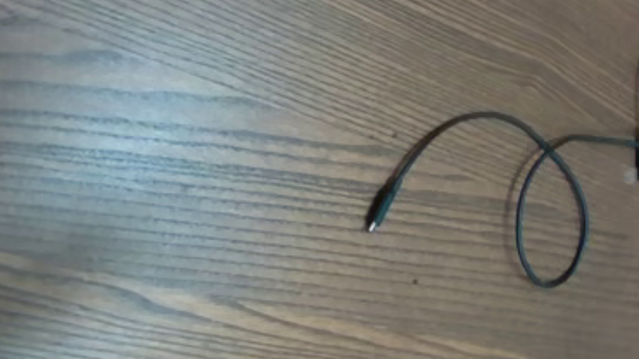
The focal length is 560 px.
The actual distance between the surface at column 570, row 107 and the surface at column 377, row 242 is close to 20.8 centimetres.
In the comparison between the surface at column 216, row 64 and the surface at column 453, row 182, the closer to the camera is the surface at column 216, row 64.
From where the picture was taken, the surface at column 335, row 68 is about 36.7 centimetres away.
